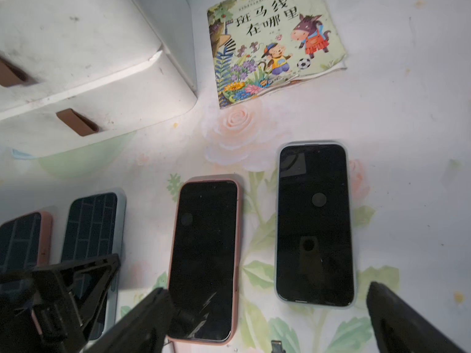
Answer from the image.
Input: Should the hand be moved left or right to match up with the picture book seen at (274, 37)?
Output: Should be right.
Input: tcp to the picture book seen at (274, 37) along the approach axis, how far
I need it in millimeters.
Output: That'd be 283 mm.
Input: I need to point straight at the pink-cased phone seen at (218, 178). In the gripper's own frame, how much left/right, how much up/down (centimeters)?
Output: The gripper should go 5.3 cm left and 2.2 cm down.
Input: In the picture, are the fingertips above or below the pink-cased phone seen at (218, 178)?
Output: The fingertips appear below the pink-cased phone seen at (218, 178) in the picture.
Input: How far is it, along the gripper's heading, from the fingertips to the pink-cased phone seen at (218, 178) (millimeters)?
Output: Looks like 150 mm.
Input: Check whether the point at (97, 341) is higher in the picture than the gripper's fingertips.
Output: No.
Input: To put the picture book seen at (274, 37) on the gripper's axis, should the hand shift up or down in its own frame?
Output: For pointing at the picture book seen at (274, 37), the required vertical shift in the end effector's frame is up.
